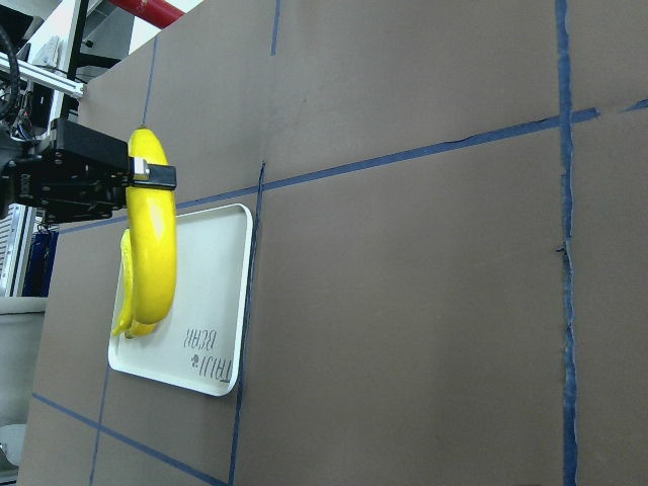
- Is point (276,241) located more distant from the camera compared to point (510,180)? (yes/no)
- Yes
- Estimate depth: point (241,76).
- 749 millimeters
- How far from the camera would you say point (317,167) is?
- 594 millimeters
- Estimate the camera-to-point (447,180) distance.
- 464 millimeters
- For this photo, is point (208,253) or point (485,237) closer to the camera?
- Point (485,237)
